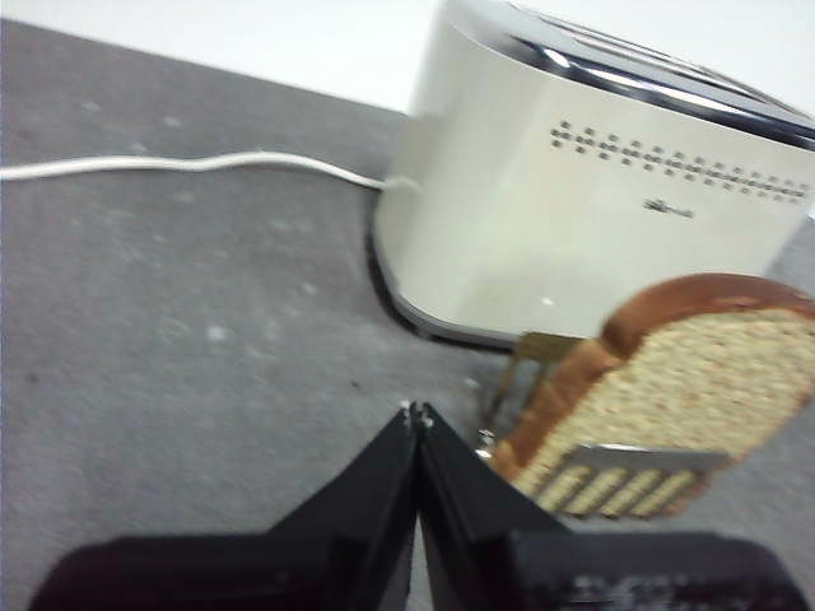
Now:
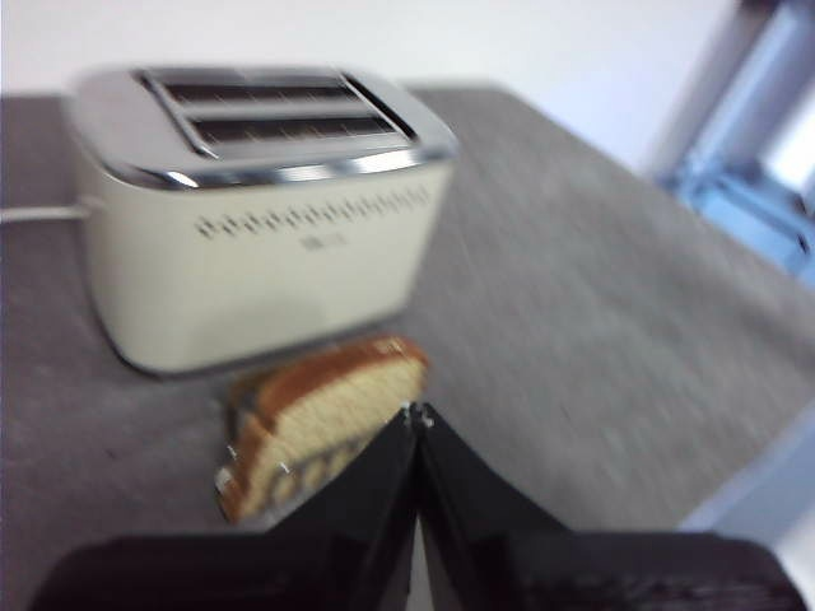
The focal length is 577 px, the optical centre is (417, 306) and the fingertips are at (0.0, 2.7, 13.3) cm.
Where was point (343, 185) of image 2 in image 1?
[722, 137]
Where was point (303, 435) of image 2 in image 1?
[645, 393]
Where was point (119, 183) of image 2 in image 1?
[489, 53]
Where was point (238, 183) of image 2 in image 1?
[616, 87]
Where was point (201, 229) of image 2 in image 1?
[554, 133]
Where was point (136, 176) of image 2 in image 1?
[510, 47]
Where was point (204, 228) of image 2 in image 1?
[558, 133]
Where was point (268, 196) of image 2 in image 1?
[639, 117]
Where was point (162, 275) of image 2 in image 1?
[485, 185]
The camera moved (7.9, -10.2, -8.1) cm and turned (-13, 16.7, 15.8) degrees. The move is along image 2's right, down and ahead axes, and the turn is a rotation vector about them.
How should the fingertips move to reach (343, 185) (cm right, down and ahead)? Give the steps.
In image 1: (722, 137)
Lens distortion: small
With the camera's turn undone = (722, 137) rotated by (13, -16.7, -15.8) degrees = (479, -51)
Shift in y = -51 - 185 = -236 px
Pixels from centre = -51 - 306 = -357 px
Depth = (focal length * move down - pixels from centre * move ahead) / shift = (577 * (-10.2) - (-357) * (-8.1)) / (-236) = (-5885.4 - 2891.7) / (-236) = -8777.1 / (-236) = 37.2 cm
Right of the camera = (x - centre x) * depth / focal length = (343 - 417) * 37.2 / 577 = -4.8 cm
Down from the camera = (y - centre y) * depth / focal length = (185 - 306) * 37.2 / 577 = -7.8 cm
From the fingertips = (right, down, depth) - fingertips = (-4.8, -7.8, 37.2) - (0.0, 2.7, 13.3) = (-4.8, -10.5, 23.9) cm
Between the fingers? no
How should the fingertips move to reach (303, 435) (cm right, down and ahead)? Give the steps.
In image 1: (645, 393)
Lens distortion: small
With the camera's turn undone = (645, 393) rotated by (13, -16.7, -15.8) degrees = (464, 222)
Shift in y = 222 - 435 = -213 px
Pixels from centre = 222 - 306 = -84 px
Depth = (focal length * move down - pixels from centre * move ahead) / shift = (577 * (-10.2) - (-84) * (-8.1)) / (-213) = (-5885.4 - 680.4) / (-213) = -6565.8 / (-213) = 30.8 cm
Right of the camera = (x - centre x) * depth / focal length = (303 - 417) * 30.8 / 577 = -6.1 cm
Down from the camera = (y - centre y) * depth / focal length = (435 - 306) * 30.8 / 577 = 6.9 cm
From the fingertips = (right, down, depth) - fingertips = (-6.1, 6.9, 30.8) - (0.0, 2.7, 13.3) = (-6.1, 4.2, 17.5) cm
Between the fingers? no
